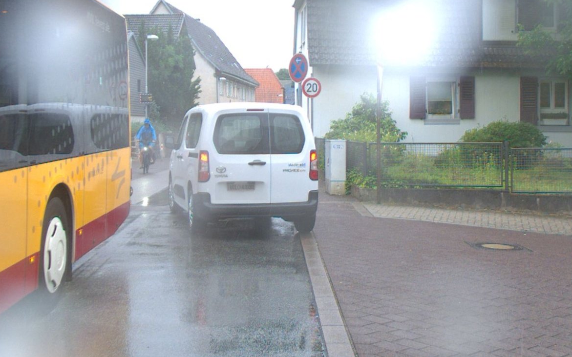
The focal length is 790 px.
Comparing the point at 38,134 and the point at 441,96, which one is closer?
the point at 38,134

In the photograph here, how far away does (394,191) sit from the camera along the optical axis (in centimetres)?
1514

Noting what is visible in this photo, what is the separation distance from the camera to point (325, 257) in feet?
30.7

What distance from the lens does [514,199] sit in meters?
14.6

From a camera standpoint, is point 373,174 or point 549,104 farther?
point 549,104

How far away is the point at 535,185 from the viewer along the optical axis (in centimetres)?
1797

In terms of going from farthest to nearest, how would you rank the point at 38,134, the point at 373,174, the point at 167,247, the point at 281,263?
the point at 373,174, the point at 281,263, the point at 167,247, the point at 38,134

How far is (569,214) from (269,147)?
654 centimetres

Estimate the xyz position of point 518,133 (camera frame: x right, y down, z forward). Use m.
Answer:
(6.43, -1.19, 21.76)

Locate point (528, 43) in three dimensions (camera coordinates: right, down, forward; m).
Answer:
(7.11, -3.78, 22.91)

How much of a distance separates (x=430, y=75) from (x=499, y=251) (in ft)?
48.6

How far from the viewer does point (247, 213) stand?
10524mm

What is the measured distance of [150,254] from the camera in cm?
1030

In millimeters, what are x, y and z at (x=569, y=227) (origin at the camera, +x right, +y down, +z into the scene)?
(4672, 767, 13054)

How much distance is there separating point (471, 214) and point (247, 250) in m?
5.10

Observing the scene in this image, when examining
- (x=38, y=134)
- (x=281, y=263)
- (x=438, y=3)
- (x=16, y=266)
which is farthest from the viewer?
(x=438, y=3)

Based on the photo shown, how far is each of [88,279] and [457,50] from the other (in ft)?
62.5

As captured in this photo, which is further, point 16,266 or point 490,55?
point 490,55

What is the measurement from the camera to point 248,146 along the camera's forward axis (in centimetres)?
1062

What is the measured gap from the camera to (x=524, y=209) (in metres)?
14.6

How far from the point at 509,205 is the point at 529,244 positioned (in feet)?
12.6

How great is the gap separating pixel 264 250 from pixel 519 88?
16559 millimetres

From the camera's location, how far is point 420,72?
963 inches
